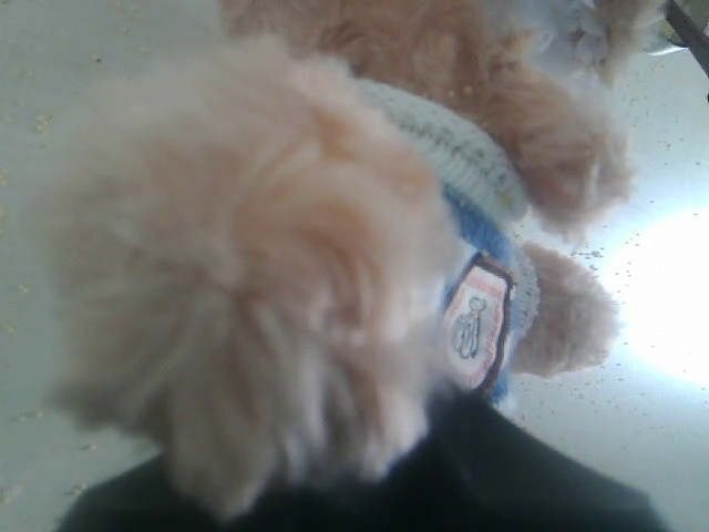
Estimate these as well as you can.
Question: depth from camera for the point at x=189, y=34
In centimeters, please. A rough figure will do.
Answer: about 21 cm

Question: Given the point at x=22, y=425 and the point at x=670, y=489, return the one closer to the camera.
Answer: the point at x=22, y=425

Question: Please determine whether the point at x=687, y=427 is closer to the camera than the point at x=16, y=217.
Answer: no

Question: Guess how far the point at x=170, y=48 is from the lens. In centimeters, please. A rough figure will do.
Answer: about 20 cm

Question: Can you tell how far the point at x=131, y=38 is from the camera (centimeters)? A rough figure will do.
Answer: about 19 cm

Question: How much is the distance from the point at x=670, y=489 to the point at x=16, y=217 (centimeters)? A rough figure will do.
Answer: about 45 cm

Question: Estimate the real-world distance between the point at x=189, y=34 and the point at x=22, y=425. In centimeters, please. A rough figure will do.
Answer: about 14 cm

